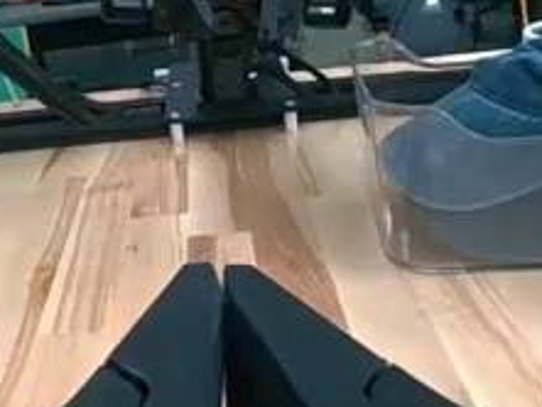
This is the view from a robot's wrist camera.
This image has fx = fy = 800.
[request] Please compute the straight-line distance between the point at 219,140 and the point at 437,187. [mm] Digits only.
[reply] 299
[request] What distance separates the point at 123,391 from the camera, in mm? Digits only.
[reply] 68
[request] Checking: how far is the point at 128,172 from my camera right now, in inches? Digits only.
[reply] 26.9
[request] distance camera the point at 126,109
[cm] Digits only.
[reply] 79.5
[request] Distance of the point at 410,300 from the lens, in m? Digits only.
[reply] 0.473
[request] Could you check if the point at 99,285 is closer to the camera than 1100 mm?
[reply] yes
